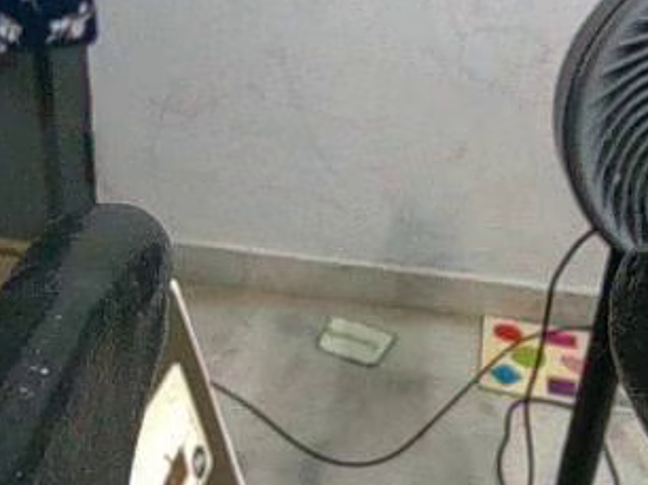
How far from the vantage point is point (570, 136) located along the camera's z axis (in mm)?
623

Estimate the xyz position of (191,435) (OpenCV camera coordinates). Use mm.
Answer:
(-51, 74, 334)

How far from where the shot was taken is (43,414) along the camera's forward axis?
0.208ft

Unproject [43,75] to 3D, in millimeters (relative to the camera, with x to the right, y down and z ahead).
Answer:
(-414, -247, 1268)

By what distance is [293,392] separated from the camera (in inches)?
51.50

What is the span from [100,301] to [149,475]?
23.7 centimetres

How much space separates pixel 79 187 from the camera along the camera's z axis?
4.662 ft

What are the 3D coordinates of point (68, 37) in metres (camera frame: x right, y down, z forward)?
(-0.326, -0.262, 1.094)

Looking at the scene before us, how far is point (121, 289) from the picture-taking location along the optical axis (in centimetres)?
8.0

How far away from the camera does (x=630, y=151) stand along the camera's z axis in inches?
24.46

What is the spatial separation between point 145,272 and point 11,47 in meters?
1.07

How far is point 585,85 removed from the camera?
0.60m

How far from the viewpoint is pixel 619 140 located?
618 millimetres

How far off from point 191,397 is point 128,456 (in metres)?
0.26

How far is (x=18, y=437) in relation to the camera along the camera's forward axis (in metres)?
0.06
